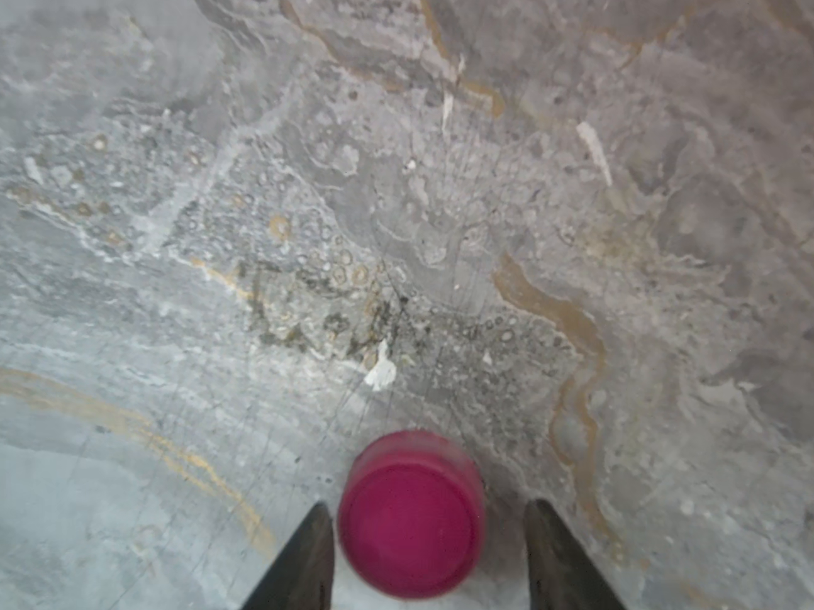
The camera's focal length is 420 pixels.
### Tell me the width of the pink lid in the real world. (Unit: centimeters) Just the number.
2.9

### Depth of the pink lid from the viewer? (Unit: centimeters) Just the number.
8.3

